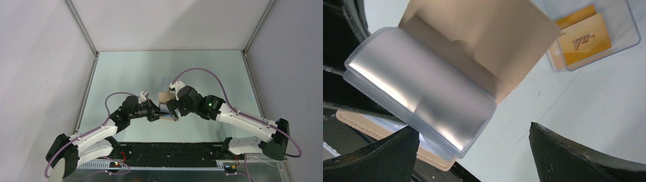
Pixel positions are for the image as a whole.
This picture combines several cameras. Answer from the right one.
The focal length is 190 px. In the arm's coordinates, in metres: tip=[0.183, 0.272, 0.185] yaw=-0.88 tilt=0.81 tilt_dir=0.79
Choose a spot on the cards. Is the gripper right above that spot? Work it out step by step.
Cards: at (584, 41)
Going straight down, the gripper lands at: (474, 126)
Offset right in the image ~ 0.150 m
Offset up in the image ~ 0.102 m
Image right, in the arm's axes = (cos(yaw), sin(yaw)) = (cos(-0.88), sin(-0.88)) = (0.637, -0.771)
Image up, in the arm's axes = (-sin(yaw), cos(yaw)) = (0.771, 0.637)
Move = offset right * image right + offset up * image up = 0.150 * (0.637, -0.771) + 0.102 * (0.771, 0.637) = (0.174, -0.051) m
Target = tip + move = (0.183, 0.272) + (0.174, -0.051) = (0.357, 0.221) m
Length of the move = sqrt(0.174**2 + (-0.051)**2) = 0.181 m
Lined up (within 0.02 m)? 0.181 >= 0.02, so no
